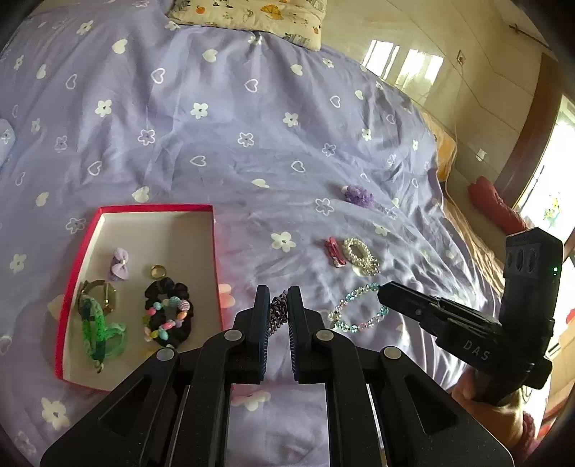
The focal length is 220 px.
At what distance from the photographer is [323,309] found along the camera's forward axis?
0.299 meters

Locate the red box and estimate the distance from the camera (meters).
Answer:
[185,248], 0.314 meters

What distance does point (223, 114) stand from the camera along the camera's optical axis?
47.9 centimetres

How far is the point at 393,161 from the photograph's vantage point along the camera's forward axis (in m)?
0.660

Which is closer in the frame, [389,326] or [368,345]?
[368,345]

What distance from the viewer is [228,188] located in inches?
16.53

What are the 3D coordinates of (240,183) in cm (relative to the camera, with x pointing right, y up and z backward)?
(-7.5, 10.7, -43.5)

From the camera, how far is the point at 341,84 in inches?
21.49

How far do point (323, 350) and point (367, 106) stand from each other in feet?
2.470

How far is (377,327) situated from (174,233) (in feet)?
1.134

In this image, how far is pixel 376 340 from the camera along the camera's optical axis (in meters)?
0.263

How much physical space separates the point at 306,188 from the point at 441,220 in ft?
2.070

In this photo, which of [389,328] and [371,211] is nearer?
[389,328]

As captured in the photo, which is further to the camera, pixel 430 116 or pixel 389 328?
pixel 430 116

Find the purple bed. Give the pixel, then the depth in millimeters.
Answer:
[252,162], 497 millimeters

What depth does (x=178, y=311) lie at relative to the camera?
22.4 cm

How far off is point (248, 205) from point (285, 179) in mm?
140

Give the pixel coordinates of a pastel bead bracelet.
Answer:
(356,313)

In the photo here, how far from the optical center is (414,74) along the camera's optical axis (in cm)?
135.3

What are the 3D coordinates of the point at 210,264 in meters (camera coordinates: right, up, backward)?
(-0.095, -0.040, -0.304)
